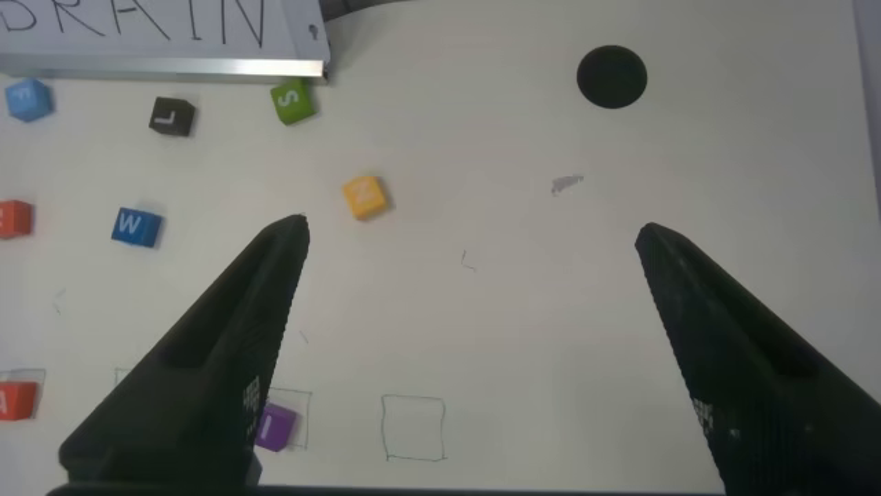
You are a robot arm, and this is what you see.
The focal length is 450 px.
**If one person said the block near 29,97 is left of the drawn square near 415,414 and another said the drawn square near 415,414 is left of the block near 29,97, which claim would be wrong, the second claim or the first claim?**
The second claim.

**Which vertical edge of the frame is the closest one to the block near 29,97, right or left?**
Left.

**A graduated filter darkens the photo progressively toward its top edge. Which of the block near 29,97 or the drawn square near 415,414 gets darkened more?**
The block.

